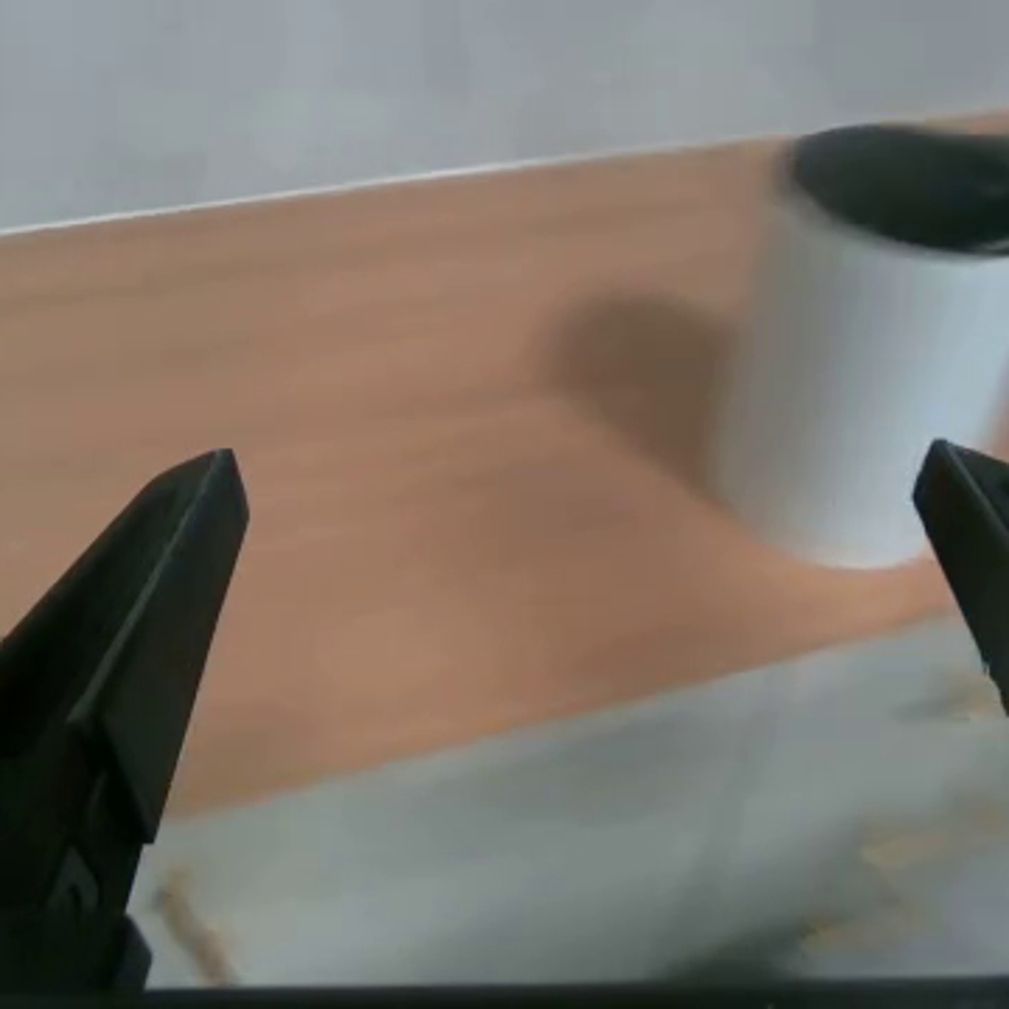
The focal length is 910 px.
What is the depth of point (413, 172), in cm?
89.5
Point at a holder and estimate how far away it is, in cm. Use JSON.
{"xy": [889, 365], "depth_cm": 42.7}
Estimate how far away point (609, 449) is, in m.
0.602
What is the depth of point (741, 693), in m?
0.533
